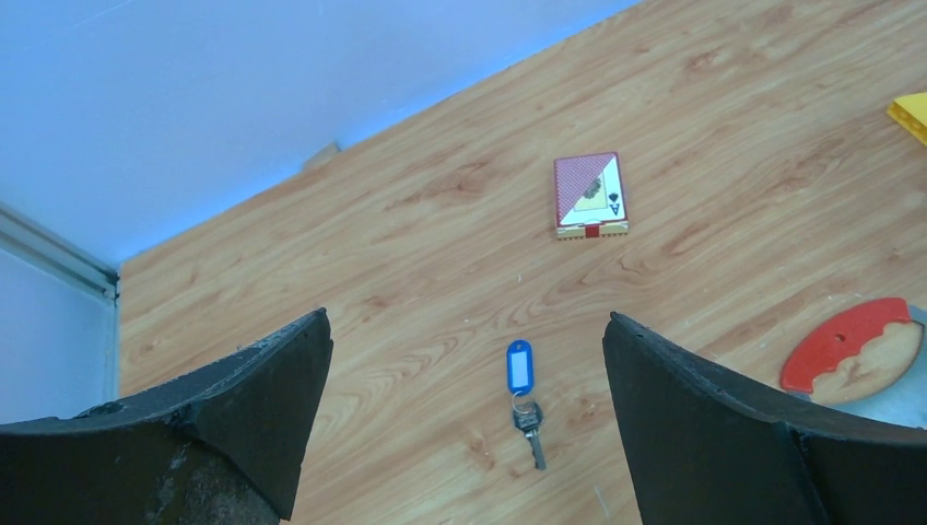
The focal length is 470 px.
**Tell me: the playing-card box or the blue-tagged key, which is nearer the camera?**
the blue-tagged key

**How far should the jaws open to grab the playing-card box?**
2.5 inches

